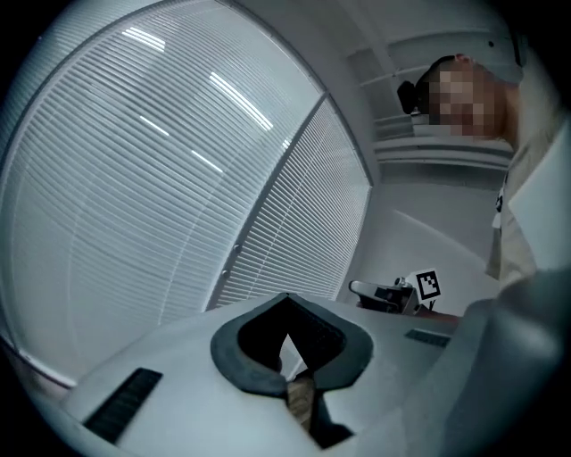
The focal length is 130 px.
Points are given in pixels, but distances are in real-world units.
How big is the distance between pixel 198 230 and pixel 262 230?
26.1cm

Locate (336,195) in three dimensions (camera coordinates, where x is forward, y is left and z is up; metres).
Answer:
(0.920, -0.367, 0.229)

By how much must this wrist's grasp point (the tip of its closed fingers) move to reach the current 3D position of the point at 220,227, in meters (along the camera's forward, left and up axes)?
(0.357, 0.247, 0.056)

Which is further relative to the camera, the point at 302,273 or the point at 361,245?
the point at 361,245

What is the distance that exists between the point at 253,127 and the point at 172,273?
24.89 inches

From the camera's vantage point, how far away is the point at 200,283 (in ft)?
1.437

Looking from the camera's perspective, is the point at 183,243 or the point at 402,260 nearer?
the point at 183,243

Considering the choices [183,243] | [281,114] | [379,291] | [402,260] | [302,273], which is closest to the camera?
[379,291]

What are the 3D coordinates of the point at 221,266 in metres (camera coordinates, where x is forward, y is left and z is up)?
(0.479, 0.246, -0.149)

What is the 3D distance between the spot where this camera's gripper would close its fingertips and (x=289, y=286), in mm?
697

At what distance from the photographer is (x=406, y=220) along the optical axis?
1225mm

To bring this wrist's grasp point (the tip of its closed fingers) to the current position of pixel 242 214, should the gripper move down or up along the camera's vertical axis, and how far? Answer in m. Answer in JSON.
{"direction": "up", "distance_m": 0.105}

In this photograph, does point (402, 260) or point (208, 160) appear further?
point (402, 260)

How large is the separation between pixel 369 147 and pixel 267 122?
1301mm

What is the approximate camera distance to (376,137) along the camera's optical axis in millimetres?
1338

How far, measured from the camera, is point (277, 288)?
27.21 inches

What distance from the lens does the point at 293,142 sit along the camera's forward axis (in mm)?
596

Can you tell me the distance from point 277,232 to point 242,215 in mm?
194

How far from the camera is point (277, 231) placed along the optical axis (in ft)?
2.092

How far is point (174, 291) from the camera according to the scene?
14.71 inches

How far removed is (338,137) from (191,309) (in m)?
1.331

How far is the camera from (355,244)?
1249 mm

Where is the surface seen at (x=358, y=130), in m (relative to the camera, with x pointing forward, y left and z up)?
(1.012, -0.679, 0.912)

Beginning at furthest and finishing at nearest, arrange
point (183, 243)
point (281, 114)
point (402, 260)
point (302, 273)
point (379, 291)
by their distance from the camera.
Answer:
1. point (402, 260)
2. point (302, 273)
3. point (281, 114)
4. point (183, 243)
5. point (379, 291)

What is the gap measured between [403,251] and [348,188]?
3.025 feet

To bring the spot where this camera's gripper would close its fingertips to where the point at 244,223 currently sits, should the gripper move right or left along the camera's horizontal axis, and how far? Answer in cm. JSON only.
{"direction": "left", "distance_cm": 16.7}

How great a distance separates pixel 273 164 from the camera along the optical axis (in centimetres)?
56.0
